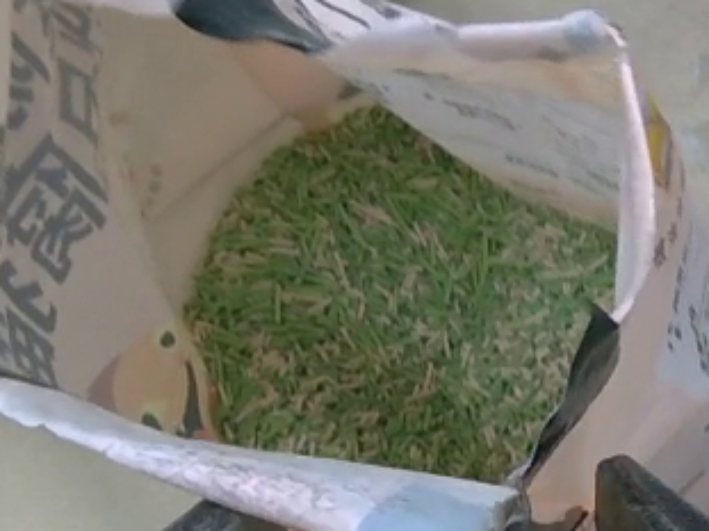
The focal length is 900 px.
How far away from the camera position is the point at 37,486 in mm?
377

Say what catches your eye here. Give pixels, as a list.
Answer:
- clean litter [363, 288]

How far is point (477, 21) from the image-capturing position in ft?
1.458

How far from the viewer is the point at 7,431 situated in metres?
0.398

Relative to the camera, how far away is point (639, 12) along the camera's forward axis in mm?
415

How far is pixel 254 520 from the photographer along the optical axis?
0.121 meters
